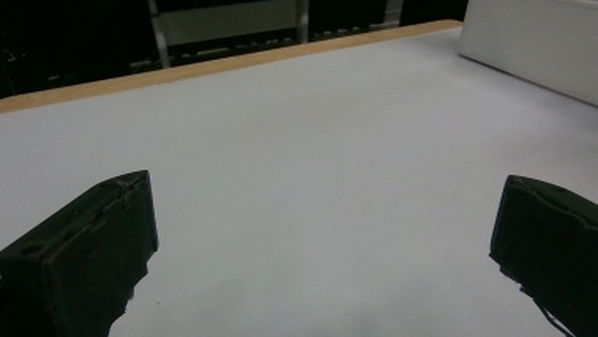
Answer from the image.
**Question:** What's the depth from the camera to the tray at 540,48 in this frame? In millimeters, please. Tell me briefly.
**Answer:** The camera is 395 millimetres from the tray at 540,48.

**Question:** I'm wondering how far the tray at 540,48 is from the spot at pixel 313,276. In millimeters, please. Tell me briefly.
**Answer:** roughly 387 millimetres

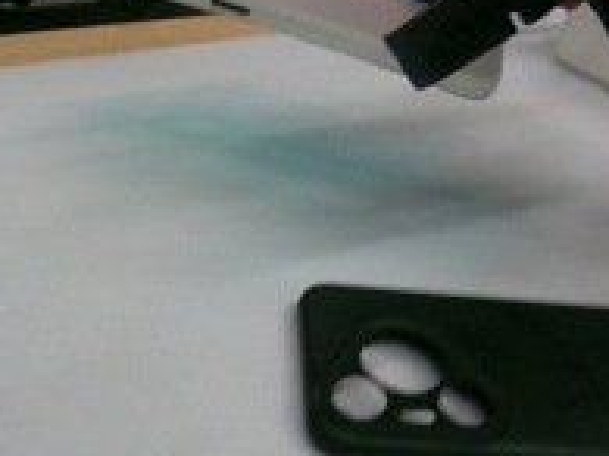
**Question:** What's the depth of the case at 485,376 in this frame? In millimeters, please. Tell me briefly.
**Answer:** The camera is 234 millimetres from the case at 485,376.

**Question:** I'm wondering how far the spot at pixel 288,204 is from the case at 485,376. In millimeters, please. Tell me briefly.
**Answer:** roughly 128 millimetres

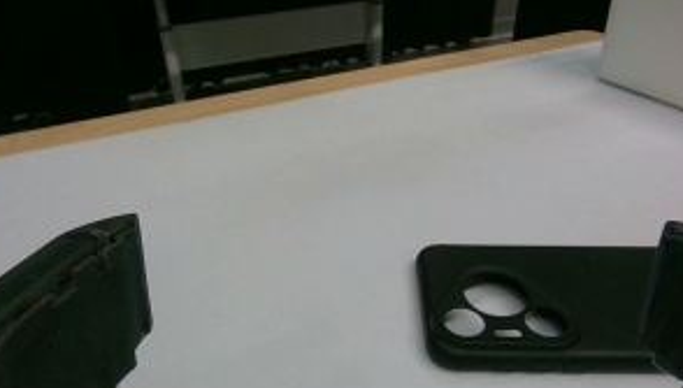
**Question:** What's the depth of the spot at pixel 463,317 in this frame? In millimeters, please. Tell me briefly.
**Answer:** The camera is 227 millimetres from the spot at pixel 463,317.

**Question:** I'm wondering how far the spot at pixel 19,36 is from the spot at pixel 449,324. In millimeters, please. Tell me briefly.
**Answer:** roughly 1881 millimetres

